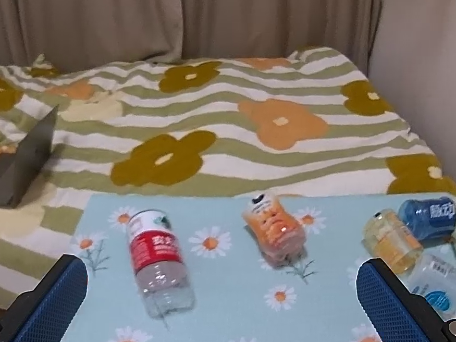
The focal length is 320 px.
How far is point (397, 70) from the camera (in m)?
1.235
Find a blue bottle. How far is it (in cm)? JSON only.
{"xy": [429, 216], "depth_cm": 39.9}
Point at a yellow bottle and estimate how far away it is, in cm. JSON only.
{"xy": [391, 247], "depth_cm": 37.5}
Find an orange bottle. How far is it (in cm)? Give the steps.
Pixel: (274, 232)
Edges: (255, 239), (295, 218)
Apparent span = sqrt((295 - 255)^2 + (239 - 218)^2) = 45 px
True span ≈ 6.0 cm
Distance from the camera = focal length * true span / apparent span = 320 * 6.0 / 45 = 42.7 cm
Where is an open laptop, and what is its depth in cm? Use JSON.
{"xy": [17, 171], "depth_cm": 71.2}
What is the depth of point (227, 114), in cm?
100.1
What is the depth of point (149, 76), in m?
1.327
